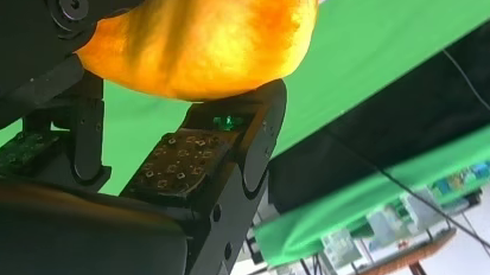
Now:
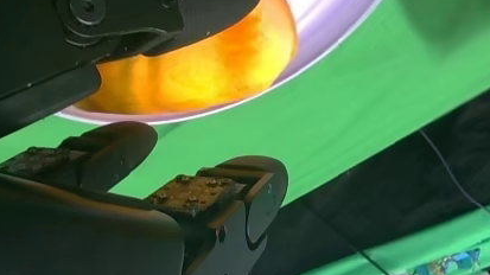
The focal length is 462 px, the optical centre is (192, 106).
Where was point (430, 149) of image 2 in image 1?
[450, 66]
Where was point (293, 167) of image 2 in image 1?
[322, 94]
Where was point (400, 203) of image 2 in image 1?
[420, 120]
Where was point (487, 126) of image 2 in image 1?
out of view
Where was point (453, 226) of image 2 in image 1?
[474, 139]
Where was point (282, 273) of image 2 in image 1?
[304, 197]
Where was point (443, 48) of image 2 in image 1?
out of view
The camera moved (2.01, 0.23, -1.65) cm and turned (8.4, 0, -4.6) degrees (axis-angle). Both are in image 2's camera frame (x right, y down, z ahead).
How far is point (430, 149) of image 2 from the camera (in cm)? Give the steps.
Same point in image 1: (450, 66)
Lens distortion: small
Without the rotation = (450, 66) rotated by (-8.4, 0, 4.6) degrees = (450, 155)
Shift in x = 450 − 430 = 20 px
Pixels from centre = 450 − 192 = 258 px
Depth = (focal length × move right − pixels from centre × move ahead) / shift = (462 × 2.01 − 258 × (-1.65)) / 20 = (928.62 − (-425.7)) / 20 = 1354.32 / 20 = 67.7 cm
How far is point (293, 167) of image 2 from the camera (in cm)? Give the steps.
Same point in image 1: (322, 94)
Lens distortion: small
Without the rotation = (322, 94) rotated by (-8.4, 0, 4.6) degrees = (321, 173)
Shift in x = 321 − 293 = 28 px
Pixels from centre = 321 − 192 = 129 px
Depth = (focal length × move right − pixels from centre × move ahead) / shift = (462 × 2.01 − 129 × (-1.65)) / 28 = (928.62 − (-212.85)) / 28 = 1141.47 / 28 = 40.8 cm
